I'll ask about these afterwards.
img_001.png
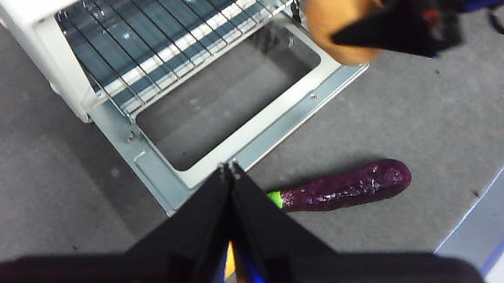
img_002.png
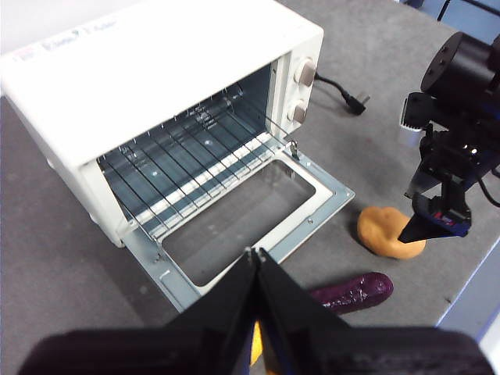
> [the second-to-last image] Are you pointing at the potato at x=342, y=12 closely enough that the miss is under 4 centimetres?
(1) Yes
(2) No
(2)
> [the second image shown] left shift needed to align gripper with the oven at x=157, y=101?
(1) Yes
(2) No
(1)
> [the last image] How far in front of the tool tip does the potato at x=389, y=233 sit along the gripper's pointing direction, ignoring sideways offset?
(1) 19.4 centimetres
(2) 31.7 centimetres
(2)
